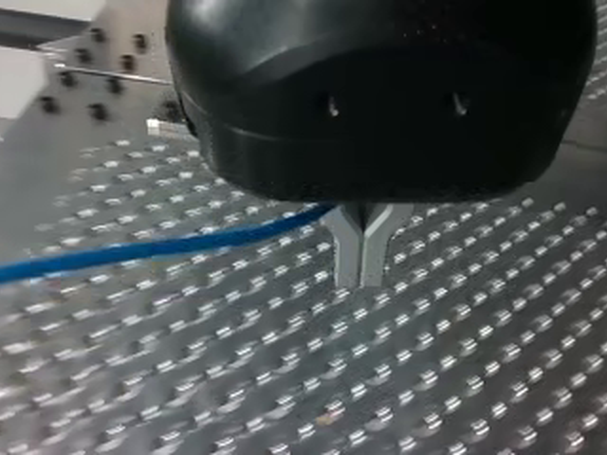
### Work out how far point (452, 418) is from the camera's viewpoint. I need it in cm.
23.2 cm

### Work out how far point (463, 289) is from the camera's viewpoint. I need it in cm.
28.4 cm

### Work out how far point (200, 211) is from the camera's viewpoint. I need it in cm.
30.2 cm

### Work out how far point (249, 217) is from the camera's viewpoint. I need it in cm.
30.3 cm

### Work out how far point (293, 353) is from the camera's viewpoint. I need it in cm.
24.5 cm

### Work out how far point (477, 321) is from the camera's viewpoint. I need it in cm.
27.1 cm

